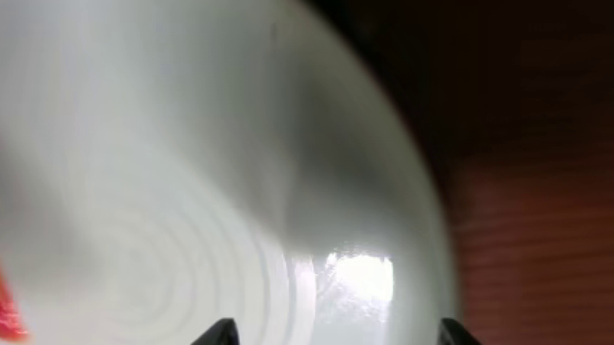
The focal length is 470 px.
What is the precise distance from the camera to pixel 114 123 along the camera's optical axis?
0.138 meters

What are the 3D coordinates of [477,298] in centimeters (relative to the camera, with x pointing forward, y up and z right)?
(13.7, -3.8, 5.1)

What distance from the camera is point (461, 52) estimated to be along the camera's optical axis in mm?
120

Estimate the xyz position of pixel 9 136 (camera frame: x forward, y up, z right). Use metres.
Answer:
(0.142, 0.010, -0.087)

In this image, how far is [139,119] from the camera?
5.38 inches

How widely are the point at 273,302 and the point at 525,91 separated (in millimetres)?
95

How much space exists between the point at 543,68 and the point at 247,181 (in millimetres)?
86

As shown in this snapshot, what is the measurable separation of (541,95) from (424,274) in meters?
0.059

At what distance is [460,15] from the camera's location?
0.118 m

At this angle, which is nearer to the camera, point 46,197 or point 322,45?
point 322,45

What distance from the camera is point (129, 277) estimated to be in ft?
0.490

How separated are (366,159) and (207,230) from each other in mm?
52

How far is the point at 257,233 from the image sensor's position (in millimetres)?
141

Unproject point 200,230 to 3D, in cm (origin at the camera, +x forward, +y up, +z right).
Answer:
(14.3, -1.8, -3.2)

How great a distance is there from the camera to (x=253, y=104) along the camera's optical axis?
0.434 ft

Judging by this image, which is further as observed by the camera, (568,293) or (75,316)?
(75,316)

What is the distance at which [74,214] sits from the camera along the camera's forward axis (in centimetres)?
14.6

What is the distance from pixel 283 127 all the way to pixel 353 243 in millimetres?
39

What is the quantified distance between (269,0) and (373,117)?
4.1 centimetres

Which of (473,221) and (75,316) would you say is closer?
(473,221)

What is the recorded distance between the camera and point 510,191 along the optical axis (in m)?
0.127
